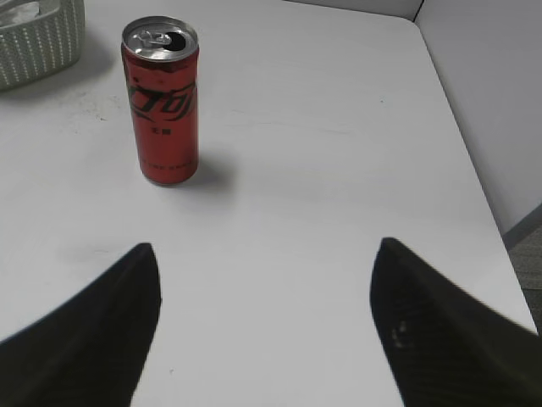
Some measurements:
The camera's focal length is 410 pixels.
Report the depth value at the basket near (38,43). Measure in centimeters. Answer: About 43.7 centimeters from the camera.
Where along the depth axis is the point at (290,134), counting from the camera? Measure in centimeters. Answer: Looks like 45.8 centimeters.
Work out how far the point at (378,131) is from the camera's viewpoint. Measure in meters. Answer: That's 0.472 meters.
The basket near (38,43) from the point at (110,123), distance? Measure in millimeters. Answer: Straight line: 108 millimeters.
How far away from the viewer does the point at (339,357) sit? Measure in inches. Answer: Close to 12.2 inches.
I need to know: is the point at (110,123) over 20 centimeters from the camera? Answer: yes
